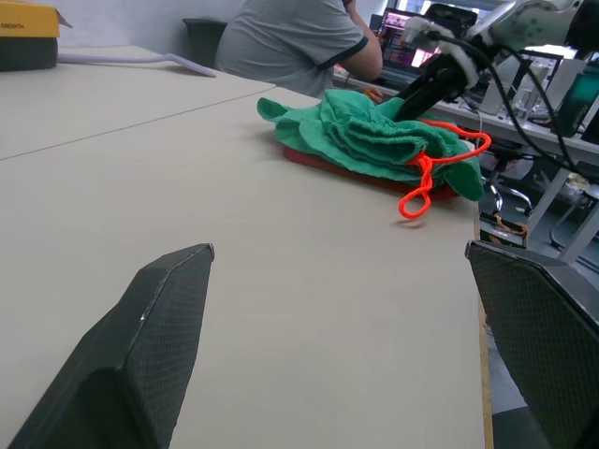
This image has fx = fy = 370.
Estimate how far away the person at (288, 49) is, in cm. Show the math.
Real span ~ 45.7 cm
Opposite edges: (217, 49), (380, 49)
Span in pixels = 380 - 217 = 163 px
Distance from the camera = focal length * real span / span in pixels = 370 * 45.7 / 163 = 103.7 cm
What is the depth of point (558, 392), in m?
0.065
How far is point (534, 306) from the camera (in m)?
0.072
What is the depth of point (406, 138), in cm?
35.2
